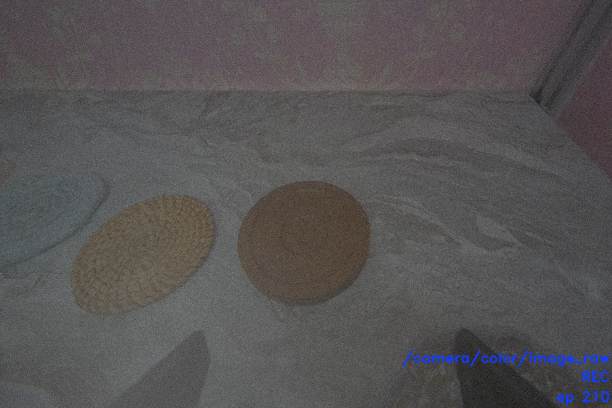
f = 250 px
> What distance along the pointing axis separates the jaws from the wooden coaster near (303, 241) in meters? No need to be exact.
Close to 0.11 m.
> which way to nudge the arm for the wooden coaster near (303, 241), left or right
Left for the wooden coaster near (303, 241).
